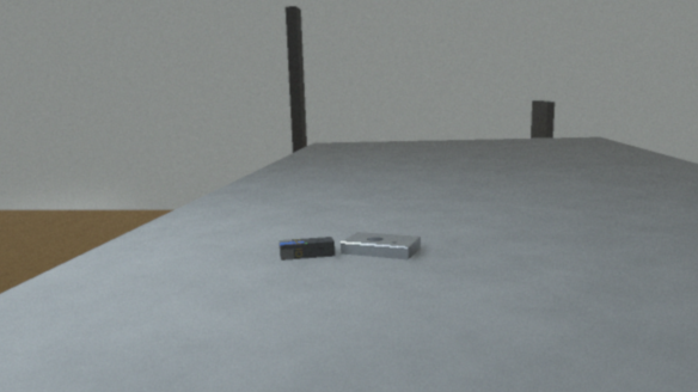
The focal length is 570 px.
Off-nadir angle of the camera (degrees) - 80 degrees
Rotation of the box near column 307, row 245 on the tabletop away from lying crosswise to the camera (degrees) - 10 degrees
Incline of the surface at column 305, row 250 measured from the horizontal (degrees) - 89 degrees
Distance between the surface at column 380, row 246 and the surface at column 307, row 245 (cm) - 7 cm
